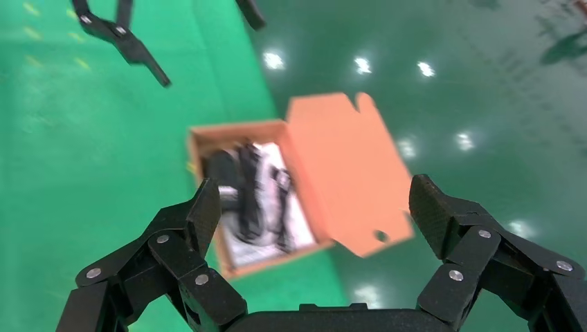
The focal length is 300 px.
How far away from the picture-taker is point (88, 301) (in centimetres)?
7.6
